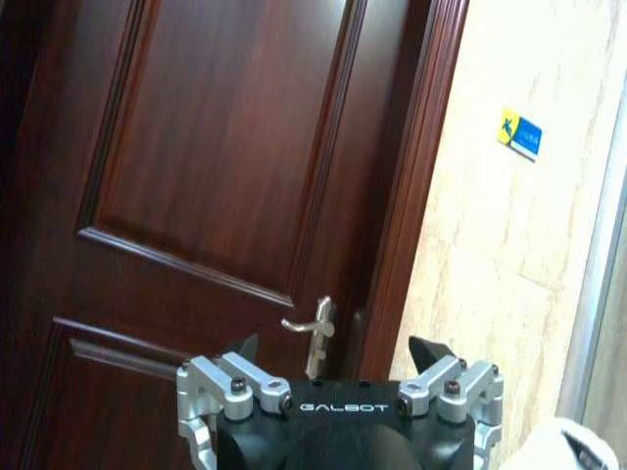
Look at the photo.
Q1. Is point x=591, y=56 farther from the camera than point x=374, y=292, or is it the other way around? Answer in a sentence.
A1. It's point x=591, y=56.

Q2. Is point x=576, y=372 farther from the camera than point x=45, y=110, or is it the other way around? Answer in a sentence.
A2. It's point x=576, y=372.

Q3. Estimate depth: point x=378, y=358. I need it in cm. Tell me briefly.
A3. Close to 63.6 centimeters.

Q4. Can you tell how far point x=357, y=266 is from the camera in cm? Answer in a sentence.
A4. Its depth is about 72.1 centimeters.

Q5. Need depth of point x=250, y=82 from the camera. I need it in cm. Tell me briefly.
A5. Approximately 67.3 centimeters.

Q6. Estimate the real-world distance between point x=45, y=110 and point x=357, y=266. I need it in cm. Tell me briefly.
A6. 62.9 centimeters or so.

